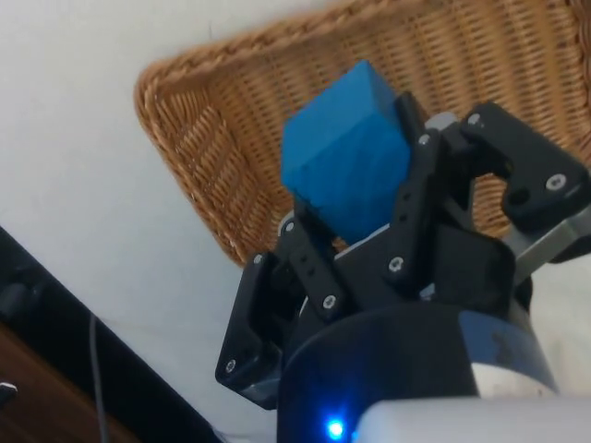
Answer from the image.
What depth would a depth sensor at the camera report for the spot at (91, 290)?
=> approximately 600 mm
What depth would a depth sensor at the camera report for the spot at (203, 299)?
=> approximately 581 mm
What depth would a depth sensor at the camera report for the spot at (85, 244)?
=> approximately 552 mm
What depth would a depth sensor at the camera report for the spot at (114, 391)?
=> approximately 819 mm
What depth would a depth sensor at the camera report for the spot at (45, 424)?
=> approximately 859 mm
